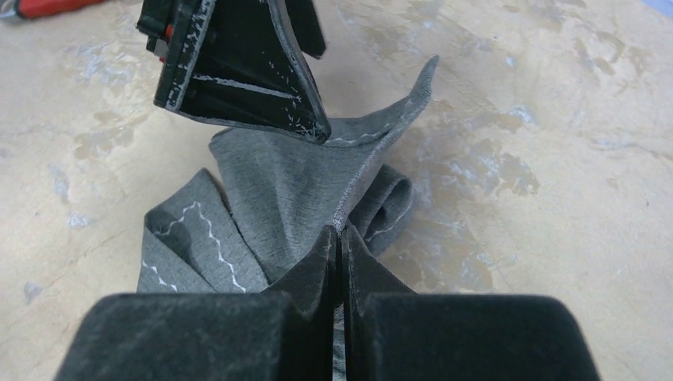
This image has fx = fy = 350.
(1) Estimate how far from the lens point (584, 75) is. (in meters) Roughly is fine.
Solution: 0.28 meters
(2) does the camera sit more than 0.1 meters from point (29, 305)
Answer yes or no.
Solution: yes
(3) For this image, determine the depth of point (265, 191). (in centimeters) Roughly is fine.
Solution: 25 centimeters
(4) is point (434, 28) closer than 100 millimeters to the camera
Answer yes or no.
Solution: no
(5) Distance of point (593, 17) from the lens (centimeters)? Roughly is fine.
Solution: 28 centimeters
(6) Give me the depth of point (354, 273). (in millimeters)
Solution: 91 millimeters
